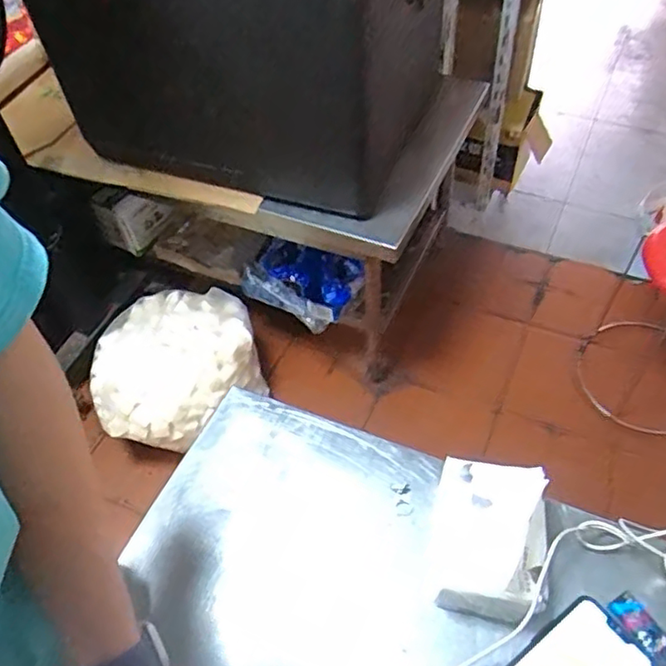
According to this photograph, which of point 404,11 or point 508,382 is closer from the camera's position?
point 404,11

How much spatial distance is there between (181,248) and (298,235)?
503mm

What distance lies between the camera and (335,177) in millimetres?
1207

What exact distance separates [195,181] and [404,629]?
102.6 cm

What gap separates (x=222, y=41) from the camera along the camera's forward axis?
106.2 cm

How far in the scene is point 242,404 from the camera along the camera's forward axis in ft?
2.234

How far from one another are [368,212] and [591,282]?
94.7 cm

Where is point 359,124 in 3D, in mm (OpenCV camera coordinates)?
(46, -362, 1103)

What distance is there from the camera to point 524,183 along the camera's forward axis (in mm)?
2710

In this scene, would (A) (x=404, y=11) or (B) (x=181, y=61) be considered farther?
(A) (x=404, y=11)

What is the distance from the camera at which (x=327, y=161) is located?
119.8 cm

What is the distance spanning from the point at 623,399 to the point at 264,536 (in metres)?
1.345

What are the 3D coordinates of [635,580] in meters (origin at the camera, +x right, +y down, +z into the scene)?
(0.276, 0.226, 0.547)

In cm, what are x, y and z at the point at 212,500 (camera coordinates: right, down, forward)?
(-12.1, 16.9, 61.7)

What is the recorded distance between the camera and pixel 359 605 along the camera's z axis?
1.795 feet

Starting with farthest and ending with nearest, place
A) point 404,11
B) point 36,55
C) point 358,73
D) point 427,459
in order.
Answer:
point 36,55, point 404,11, point 358,73, point 427,459

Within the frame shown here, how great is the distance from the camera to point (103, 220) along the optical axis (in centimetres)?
170.6

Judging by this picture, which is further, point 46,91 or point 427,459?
point 46,91

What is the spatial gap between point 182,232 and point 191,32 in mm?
662

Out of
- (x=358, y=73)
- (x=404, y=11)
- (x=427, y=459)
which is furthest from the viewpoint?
(x=404, y=11)

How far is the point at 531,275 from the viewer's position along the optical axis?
1.947 metres

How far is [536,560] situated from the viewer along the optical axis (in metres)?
0.513

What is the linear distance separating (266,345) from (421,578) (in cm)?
132.7
